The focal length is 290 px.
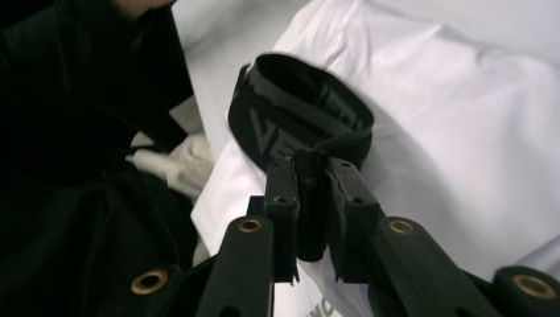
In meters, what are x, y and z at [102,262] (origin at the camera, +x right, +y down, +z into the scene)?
(-0.175, 0.102, 0.281)

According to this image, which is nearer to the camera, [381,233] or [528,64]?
[381,233]

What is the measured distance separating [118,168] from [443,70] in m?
1.468

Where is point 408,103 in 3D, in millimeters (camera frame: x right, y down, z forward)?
(78, -33, 173)

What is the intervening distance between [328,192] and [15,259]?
322 millimetres

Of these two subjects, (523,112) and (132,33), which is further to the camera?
(132,33)

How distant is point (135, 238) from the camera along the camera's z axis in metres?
0.295

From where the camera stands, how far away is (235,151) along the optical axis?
0.791ft

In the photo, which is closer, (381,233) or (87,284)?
(381,233)

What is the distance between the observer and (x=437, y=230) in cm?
13.4

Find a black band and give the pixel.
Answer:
[300, 115]

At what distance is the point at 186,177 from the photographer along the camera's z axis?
0.361 m

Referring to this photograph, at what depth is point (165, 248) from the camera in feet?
0.969

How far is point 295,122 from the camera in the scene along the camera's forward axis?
0.415ft

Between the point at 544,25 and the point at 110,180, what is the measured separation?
445 mm

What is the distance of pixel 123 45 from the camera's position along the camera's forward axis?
0.367 m

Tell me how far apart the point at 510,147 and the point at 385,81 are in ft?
0.272

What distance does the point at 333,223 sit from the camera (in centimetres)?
8.2
